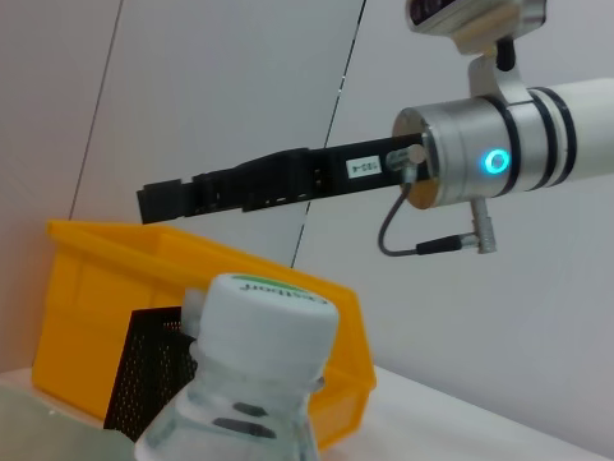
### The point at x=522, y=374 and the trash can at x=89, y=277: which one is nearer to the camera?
The trash can at x=89, y=277.

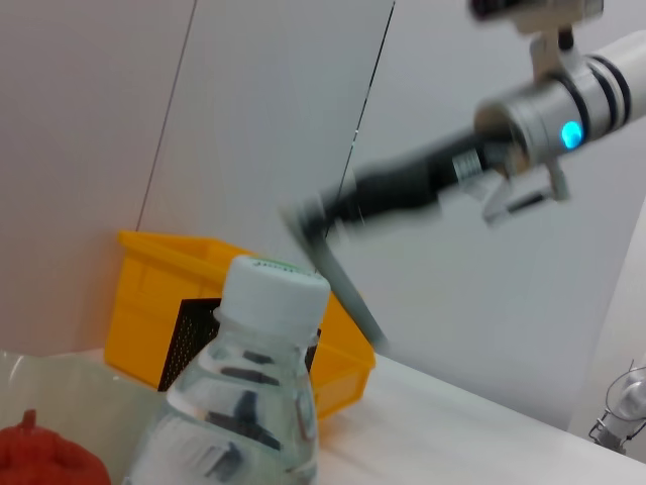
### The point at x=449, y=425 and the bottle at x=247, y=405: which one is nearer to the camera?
The bottle at x=247, y=405.

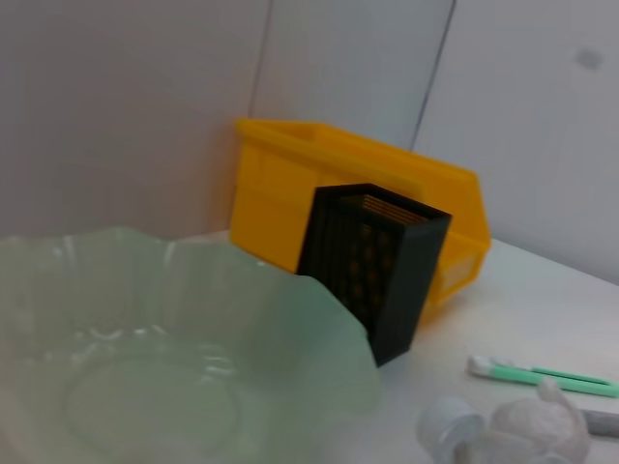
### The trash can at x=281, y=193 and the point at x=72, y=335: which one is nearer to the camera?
The point at x=72, y=335.

